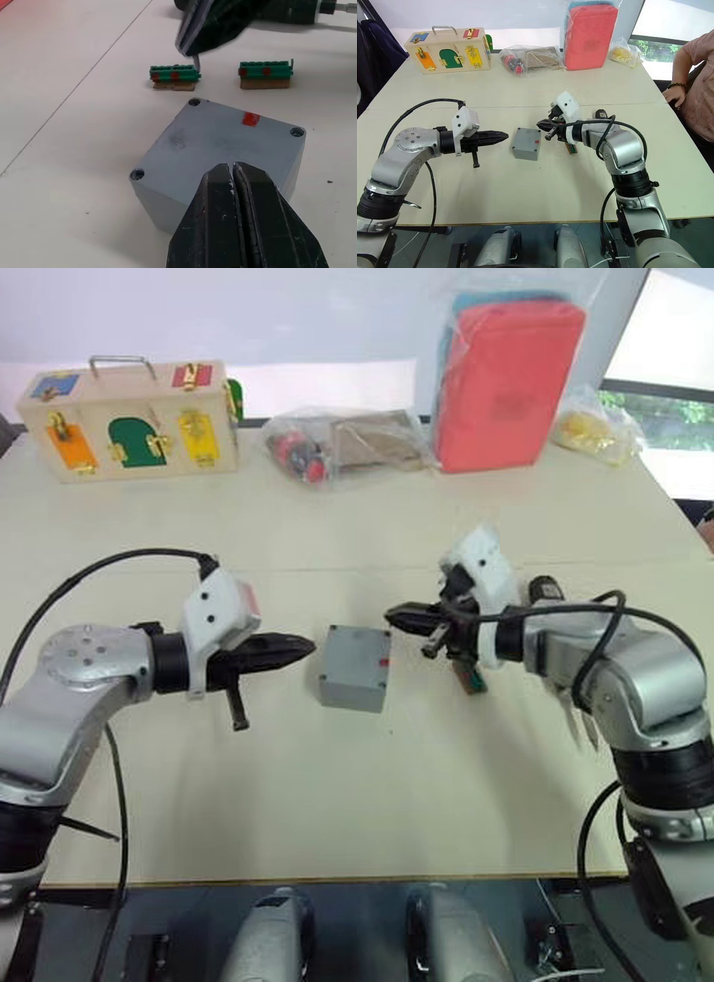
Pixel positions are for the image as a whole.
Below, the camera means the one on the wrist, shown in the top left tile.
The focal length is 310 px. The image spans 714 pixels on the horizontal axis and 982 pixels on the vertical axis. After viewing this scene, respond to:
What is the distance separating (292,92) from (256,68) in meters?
0.039

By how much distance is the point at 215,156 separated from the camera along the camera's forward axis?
165mm

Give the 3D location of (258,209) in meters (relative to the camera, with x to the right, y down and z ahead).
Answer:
(0.017, 0.016, 0.066)

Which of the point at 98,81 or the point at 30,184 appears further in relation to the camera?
the point at 98,81

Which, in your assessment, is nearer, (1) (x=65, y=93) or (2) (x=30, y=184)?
(2) (x=30, y=184)

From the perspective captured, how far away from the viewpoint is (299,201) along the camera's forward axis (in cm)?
19.9

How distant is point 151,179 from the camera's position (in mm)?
164

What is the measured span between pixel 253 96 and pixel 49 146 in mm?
189

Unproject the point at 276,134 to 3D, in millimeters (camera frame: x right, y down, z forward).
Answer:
(55, 0, 168)

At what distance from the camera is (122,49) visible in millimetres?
368

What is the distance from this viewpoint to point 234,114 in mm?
183

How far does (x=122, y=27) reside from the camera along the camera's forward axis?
40.2 centimetres

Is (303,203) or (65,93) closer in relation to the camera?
(303,203)

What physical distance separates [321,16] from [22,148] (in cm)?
33.8

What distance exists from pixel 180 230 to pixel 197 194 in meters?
0.011

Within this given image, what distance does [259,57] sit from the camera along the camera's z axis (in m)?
0.312

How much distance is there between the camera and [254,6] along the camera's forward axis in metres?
0.146
